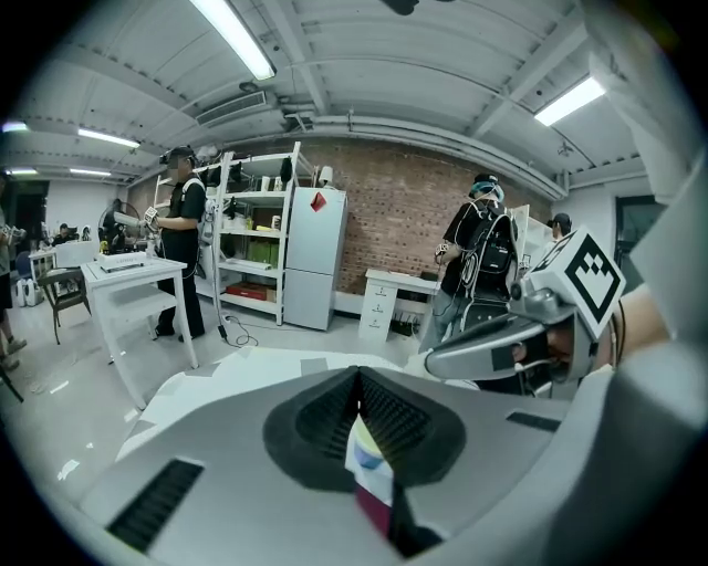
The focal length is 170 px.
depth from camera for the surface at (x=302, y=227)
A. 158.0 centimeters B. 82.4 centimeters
A
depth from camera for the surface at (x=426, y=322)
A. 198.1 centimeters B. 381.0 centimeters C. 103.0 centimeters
A
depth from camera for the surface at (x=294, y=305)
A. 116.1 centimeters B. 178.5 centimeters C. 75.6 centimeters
B
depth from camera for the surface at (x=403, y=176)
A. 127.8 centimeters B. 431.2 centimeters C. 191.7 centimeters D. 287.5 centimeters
C
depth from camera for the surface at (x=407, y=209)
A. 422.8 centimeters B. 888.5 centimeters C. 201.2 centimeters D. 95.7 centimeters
C
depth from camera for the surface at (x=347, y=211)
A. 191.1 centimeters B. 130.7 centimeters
A
